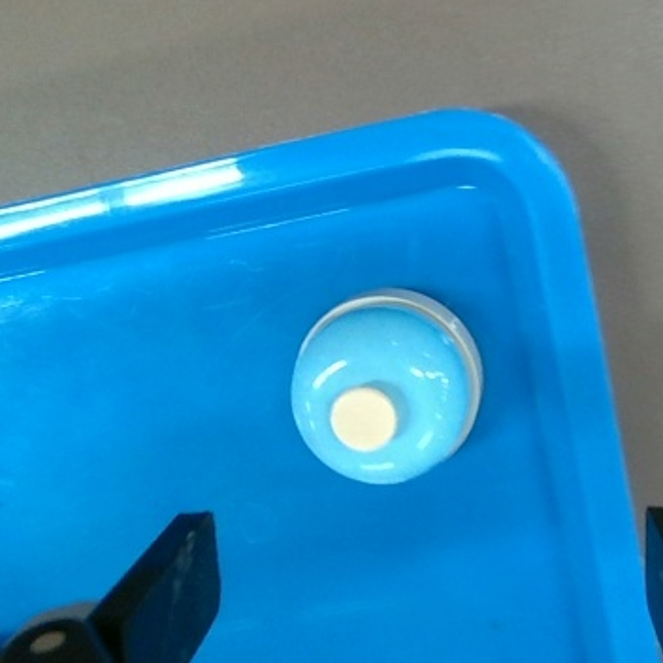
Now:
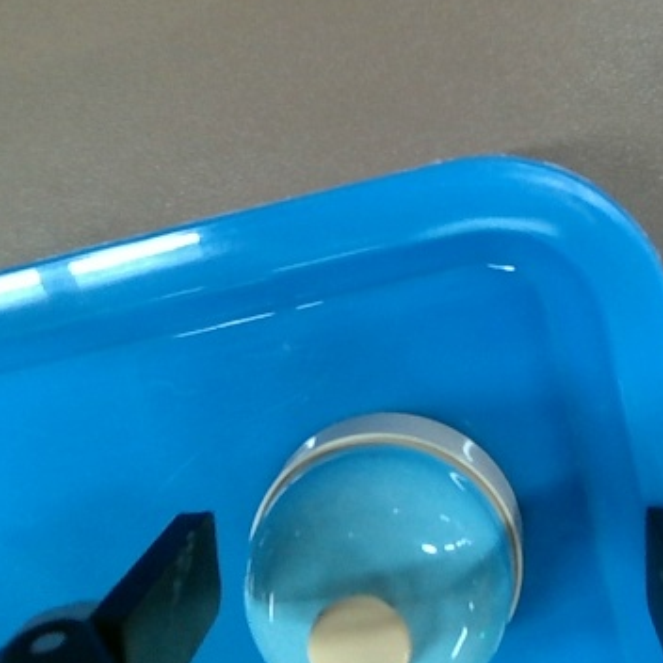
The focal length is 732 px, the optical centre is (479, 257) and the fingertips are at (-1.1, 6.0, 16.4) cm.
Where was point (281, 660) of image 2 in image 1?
[313, 425]
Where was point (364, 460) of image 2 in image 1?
[375, 312]
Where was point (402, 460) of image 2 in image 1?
[401, 315]
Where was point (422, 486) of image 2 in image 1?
[414, 333]
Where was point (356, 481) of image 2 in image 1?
[370, 323]
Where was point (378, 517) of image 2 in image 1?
[382, 345]
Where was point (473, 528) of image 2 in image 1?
[446, 366]
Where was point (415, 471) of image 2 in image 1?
[410, 323]
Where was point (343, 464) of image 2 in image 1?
[362, 313]
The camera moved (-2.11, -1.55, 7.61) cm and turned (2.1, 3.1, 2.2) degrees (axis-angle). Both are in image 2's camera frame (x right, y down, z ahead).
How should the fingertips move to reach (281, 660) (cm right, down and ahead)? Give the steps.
Match in image 1: (313, 425)
Lens distortion: small
With the camera's turn undone = (313, 425) rotated by (-2.1, -3.1, -2.2) degrees = (276, 463)
Parallax in y = 463 - 660 = -197 px
Pixels from centre = 463 - 257 = 206 px
Depth = (focal length · move down - pixels from centre · move ahead) / parallax = (732 · (-1.55) - 206 · 7.61) / (-197) = (-1134.6 - 1567.66) / (-197) = -2702.26 / (-197) = 13.7 cm
Right of the camera = (x - centre x) · depth / focal length = (281 - 479) · 13.7 / 732 = -3.7 cm
Down from the camera = (y - centre y) · depth / focal length = (660 - 257) · 13.7 / 732 = 7.5 cm
From the fingertips = (right, down, depth) - fingertips = (-3.7, 7.5, 13.7) - (-1.1, 6.0, 16.4) = (-2.6, 1.5, -2.7) cm
Is that point where the fingertips would close? maybe
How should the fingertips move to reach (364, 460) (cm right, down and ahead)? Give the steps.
Match in image 1: (375, 312)
Lens distortion: small
With the camera's turn undone = (375, 312) rotated by (-2.1, -3.1, -2.2) degrees = (337, 344)
Parallax in y = 344 - 460 = -116 px
Pixels from centre = 344 - 257 = 87 px
Depth = (focal length · move down - pixels from centre · move ahead) / parallax = (732 · (-1.55) - 87 · 7.61) / (-116) = (-1134.6 - 662.07) / (-116) = -1796.67 / (-116) = 15.5 cm
Right of the camera = (x - centre x) · depth / focal length = (364 - 479) · 15.5 / 732 = -2.4 cm
Down from the camera = (y - centre y) · depth / focal length = (460 - 257) · 15.5 / 732 = 4.3 cm
From the fingertips = (right, down, depth) - fingertips = (-2.4, 4.3, 15.5) - (-1.1, 6.0, 16.4) = (-1.3, -1.7, -0.9) cm
Is that point where the fingertips would close? maybe
